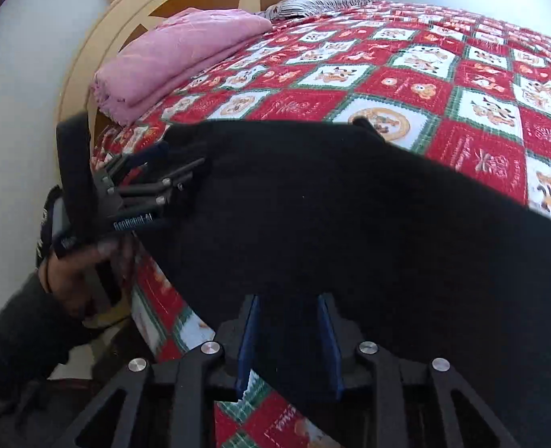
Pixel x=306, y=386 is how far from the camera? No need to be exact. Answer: roughly 4 inches
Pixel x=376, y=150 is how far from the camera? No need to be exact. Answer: roughly 6 inches
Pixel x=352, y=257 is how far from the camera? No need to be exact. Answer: roughly 5 inches
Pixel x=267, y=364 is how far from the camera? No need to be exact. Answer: roughly 5 inches
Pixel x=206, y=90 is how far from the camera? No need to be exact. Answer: roughly 16 inches
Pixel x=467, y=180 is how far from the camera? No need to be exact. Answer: roughly 4 inches
